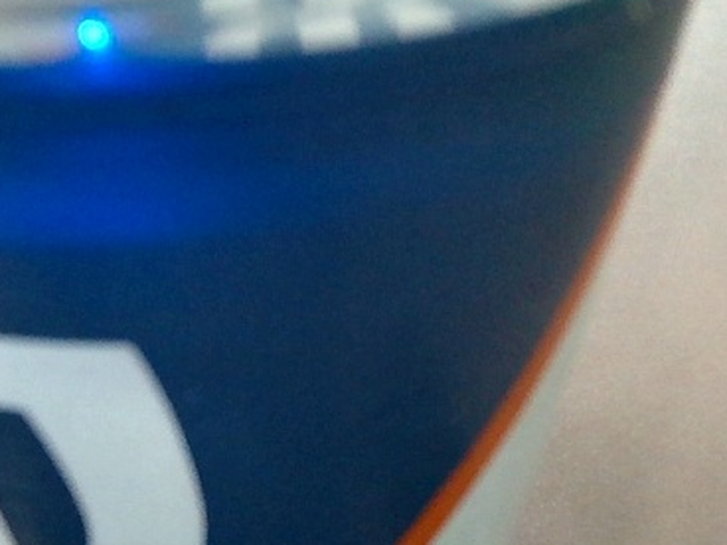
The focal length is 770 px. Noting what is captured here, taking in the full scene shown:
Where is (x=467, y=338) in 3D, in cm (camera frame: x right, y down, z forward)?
(1.5, 1.0, 11.5)

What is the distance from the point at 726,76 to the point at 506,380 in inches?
16.97

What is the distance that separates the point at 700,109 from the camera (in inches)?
18.04

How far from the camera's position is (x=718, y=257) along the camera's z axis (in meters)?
0.35

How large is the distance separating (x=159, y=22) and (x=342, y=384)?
0.134 ft

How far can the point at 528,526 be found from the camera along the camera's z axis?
0.793 ft

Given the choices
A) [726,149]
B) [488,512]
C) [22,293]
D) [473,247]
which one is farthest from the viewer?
[726,149]

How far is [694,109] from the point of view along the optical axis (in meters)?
0.46

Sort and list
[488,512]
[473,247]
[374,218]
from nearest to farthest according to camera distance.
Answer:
[374,218], [473,247], [488,512]

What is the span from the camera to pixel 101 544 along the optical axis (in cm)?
5.4

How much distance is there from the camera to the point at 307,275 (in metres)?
0.06

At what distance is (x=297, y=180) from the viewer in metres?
0.07

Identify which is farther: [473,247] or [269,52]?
[473,247]

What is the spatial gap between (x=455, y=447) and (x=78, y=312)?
0.244 feet

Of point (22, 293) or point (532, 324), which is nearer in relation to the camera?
point (22, 293)

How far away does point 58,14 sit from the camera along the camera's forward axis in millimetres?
71

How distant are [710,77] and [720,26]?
0.08 meters

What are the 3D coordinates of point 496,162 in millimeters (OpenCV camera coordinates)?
(21, -18, 129)

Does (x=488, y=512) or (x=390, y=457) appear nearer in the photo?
(x=390, y=457)

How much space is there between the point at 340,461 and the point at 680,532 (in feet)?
0.71

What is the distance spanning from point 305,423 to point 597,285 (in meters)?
0.29

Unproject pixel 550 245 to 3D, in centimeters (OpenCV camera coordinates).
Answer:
(3.6, -0.5, 15.4)

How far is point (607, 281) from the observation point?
1.103ft
